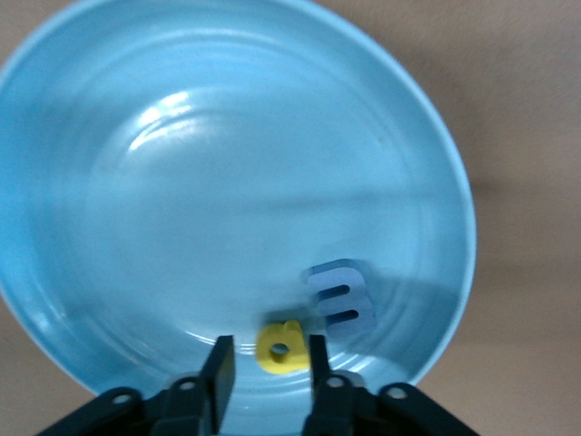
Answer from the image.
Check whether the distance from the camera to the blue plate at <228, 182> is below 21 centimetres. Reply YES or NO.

YES

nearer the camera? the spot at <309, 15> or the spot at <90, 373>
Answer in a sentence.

Of the spot at <309, 15> and the spot at <90, 373>, the camera is closer to the spot at <309, 15>.

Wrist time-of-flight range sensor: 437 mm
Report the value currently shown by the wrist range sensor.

The wrist range sensor reads 437 mm.

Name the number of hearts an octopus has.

An octopus has three hearts.

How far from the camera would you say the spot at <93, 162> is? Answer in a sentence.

The estimated depth of the spot at <93, 162> from the camera is 14.6 centimetres.

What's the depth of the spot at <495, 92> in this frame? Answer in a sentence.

The distance between the lens and the spot at <495, 92> is 12.7 centimetres.

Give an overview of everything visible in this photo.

A round, light blue dish sits on a plain tan surface. Inside it are a small yellow piece with a hole and a bluish-purple piece shaped like a letter B. Two black gripper fingers reach in from the bottom edge, on either side of the yellow piece.

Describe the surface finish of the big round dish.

Smooth and shiny, with faint concentric rings

